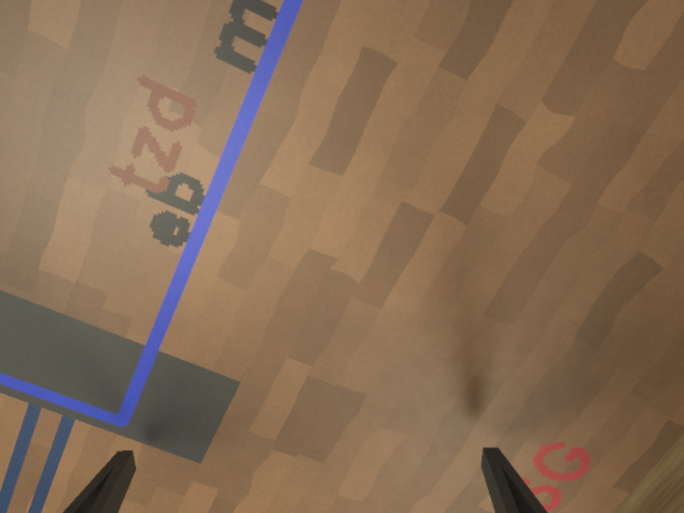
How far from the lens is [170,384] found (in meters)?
0.154

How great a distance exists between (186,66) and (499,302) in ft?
0.311

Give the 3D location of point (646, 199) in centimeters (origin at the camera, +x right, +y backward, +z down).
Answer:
(7.3, -13.6, -1.4)

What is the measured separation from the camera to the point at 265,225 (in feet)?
0.447

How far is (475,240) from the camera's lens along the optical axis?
0.139 metres

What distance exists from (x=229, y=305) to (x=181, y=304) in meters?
0.012

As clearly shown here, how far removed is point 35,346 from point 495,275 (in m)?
0.122

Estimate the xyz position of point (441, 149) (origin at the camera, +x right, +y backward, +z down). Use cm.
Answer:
(2.3, -13.0, -2.5)

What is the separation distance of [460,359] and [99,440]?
0.105 meters

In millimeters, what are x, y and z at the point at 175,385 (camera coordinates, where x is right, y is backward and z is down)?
(-46, -154, 36)

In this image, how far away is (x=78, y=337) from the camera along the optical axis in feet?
0.484

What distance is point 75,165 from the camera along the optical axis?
130 millimetres

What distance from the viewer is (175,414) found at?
15.8cm

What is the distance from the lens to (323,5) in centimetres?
11.8

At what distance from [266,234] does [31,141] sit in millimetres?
58

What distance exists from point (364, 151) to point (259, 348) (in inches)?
2.34

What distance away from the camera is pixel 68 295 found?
0.143 m

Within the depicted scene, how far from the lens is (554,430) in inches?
6.38
